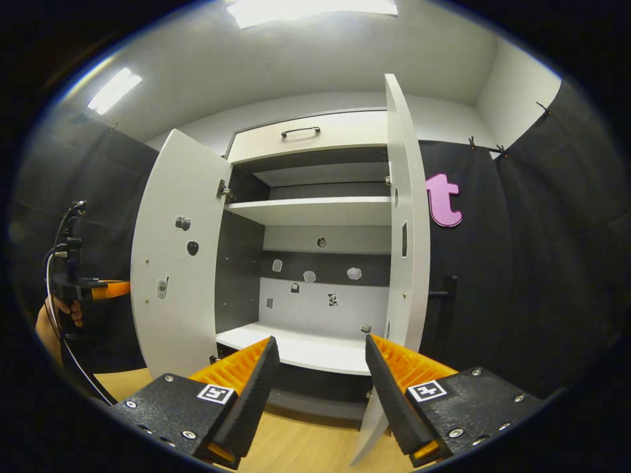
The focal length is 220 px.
What depth does the camera see the surface at (178, 295) at (centimetres)? -> 42
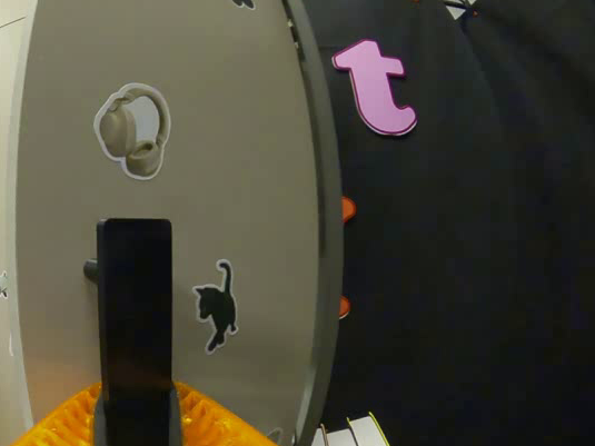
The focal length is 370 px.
What depth does the camera see the surface at (357, 390) at (centimetres)? -> 81
